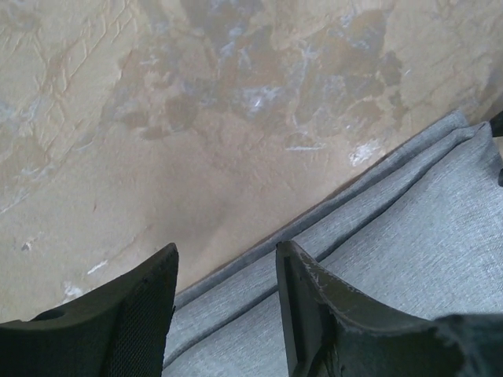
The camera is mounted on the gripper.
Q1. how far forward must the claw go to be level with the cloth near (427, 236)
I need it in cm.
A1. ~3.7 centimetres

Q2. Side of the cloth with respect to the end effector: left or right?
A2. Right

